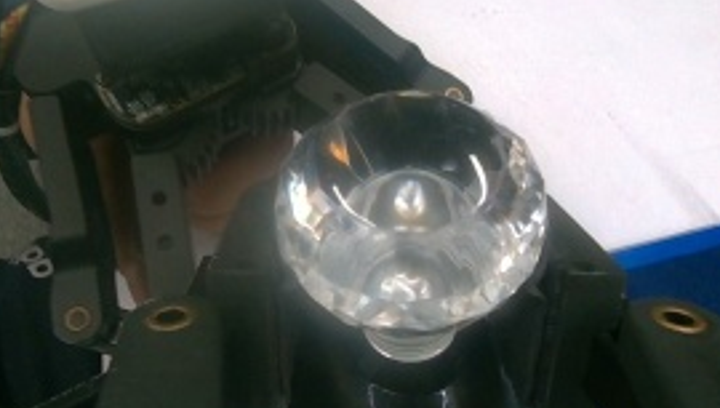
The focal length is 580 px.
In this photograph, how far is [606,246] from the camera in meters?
0.256

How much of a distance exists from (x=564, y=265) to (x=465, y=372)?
0.022 meters

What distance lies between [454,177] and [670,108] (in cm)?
29.0

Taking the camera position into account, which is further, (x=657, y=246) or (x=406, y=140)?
(x=657, y=246)

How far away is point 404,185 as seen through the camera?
7.2 centimetres

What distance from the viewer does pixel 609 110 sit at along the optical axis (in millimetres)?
312

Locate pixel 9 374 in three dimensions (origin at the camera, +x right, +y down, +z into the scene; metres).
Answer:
(-0.160, 0.078, 0.257)

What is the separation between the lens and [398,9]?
0.376 m

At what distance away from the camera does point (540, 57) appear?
34.3 centimetres

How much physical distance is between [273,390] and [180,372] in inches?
0.71

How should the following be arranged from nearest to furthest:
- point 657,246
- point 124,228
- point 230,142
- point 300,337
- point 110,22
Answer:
point 300,337 → point 110,22 → point 124,228 → point 230,142 → point 657,246

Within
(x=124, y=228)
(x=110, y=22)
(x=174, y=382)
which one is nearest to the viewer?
(x=174, y=382)

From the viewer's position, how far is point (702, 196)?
0.274m

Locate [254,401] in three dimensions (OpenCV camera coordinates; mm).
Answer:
(-14, 25, 74)

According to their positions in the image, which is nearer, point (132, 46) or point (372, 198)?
point (372, 198)

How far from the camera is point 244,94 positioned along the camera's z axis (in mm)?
137

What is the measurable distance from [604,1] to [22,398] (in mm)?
400

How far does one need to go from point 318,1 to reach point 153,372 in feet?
0.335

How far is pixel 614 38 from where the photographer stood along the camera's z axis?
0.354 m

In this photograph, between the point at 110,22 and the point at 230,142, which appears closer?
the point at 110,22

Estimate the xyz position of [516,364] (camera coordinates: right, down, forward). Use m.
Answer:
(0.022, 0.023, 0.082)

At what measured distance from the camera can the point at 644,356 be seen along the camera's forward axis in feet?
0.214

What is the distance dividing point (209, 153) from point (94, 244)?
0.122ft
